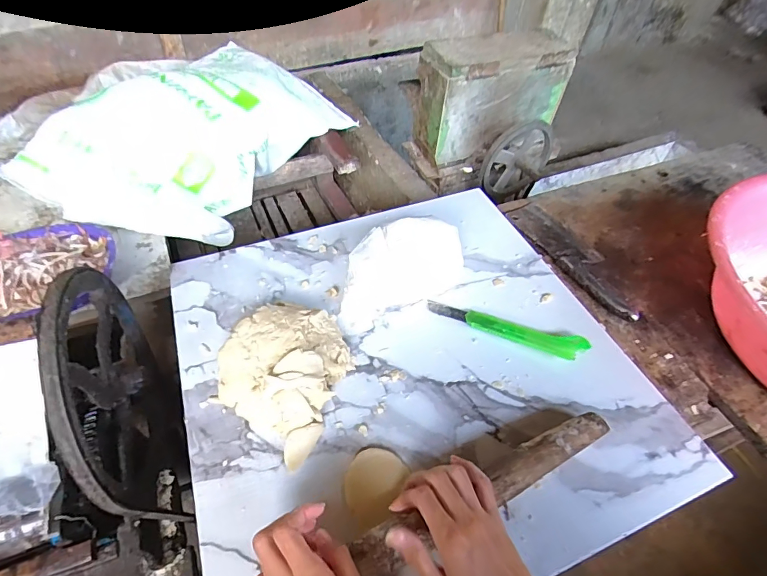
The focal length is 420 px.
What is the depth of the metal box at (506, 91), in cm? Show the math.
Edges: (418, 68), (574, 68)
Physical span ≈ 37.8 cm
Apparent span = 574 - 418 = 156 px
Depth = focal length × physical span / apparent span = 420 × 37.8 / 156 = 101.8 cm
